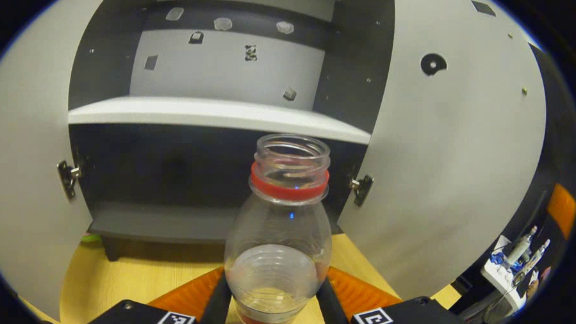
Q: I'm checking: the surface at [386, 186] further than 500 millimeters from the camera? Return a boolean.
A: false
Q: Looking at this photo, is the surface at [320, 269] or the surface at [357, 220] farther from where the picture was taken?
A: surface at [357, 220]
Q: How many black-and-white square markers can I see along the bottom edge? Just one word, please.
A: Two
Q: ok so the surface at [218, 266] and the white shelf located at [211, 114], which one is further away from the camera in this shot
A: surface at [218, 266]
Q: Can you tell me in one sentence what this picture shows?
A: A gripper with orange fingers is at a clear, uncapped plastic bottle in front of a cabinet whose pale doors are open.
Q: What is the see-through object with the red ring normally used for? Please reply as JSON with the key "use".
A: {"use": "holding drinks or other liquids"}
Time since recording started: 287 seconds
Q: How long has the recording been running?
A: The recording has been running for 287 seconds.
